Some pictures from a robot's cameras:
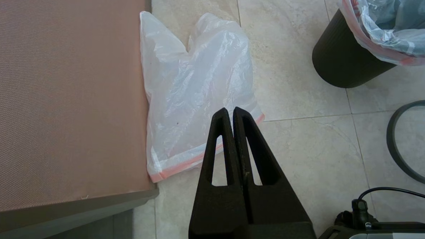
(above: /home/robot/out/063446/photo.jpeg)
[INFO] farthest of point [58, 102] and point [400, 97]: point [400, 97]
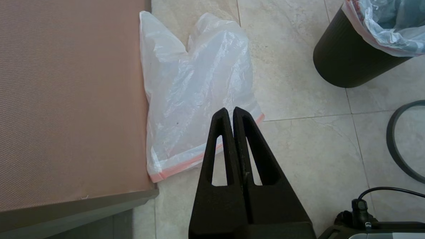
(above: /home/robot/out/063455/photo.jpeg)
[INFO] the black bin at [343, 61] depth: 63.3 centimetres
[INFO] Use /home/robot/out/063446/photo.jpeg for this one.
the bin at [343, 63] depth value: 63.7 centimetres
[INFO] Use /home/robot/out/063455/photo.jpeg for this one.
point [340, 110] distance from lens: 71.8 centimetres
